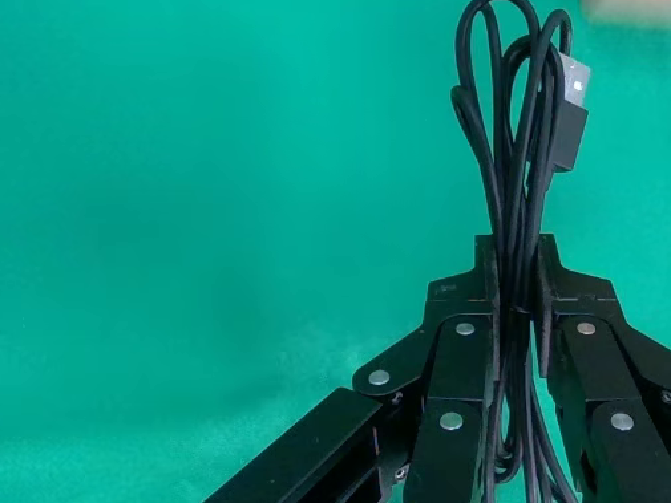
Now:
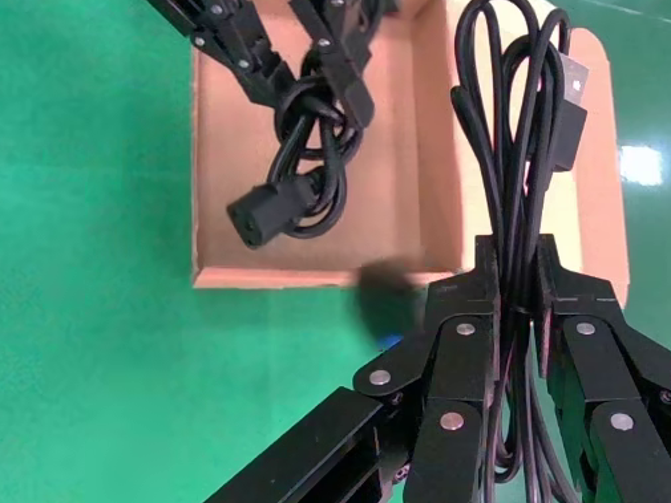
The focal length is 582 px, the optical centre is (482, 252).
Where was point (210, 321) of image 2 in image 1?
[626, 54]
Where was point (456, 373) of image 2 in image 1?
on the gripper
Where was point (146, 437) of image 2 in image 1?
[567, 197]
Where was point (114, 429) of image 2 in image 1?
hidden
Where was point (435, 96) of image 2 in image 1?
out of view
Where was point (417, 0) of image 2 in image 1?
out of view
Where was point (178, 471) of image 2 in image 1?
[605, 244]
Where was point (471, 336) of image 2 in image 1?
on the gripper
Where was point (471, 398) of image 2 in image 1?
on the gripper
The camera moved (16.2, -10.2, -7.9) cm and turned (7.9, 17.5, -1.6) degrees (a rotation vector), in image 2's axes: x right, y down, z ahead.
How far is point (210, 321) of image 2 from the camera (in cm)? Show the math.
Same point in image 1: (626, 54)
Lens distortion: small
With the camera's turn undone = (626, 54) rotated by (-7.9, -17.5, 1.6) degrees = (447, 146)
Disparity in x = 447 - 210 = 237 px
Pixels from centre = 447 - 482 = -35 px
Depth = (focal length * move right - pixels from centre * move ahead) / disparity = (582 * 16.2 - (-35) * (-7.9)) / 237 = (9428.4 - 276.5) / 237 = 9151.9 / 237 = 38.6 cm
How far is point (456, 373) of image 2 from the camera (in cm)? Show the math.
Same point in image 1: it moves with the camera, so can't triangulate
Estimated depth ~ 10.1 cm
